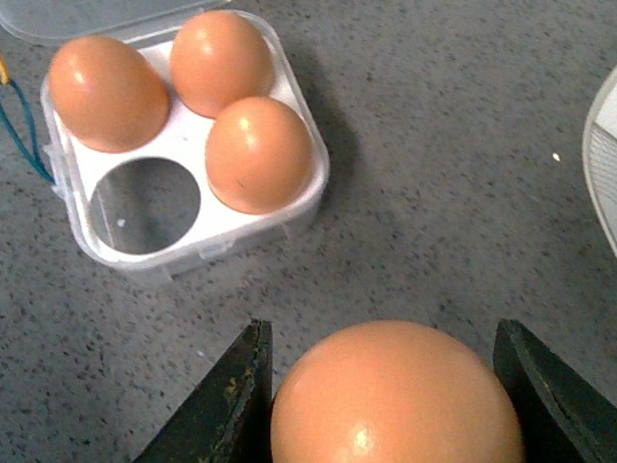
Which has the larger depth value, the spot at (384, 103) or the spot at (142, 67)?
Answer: The spot at (384, 103)
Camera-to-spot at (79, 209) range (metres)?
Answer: 0.21 meters
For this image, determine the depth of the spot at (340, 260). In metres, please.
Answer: 0.24 meters
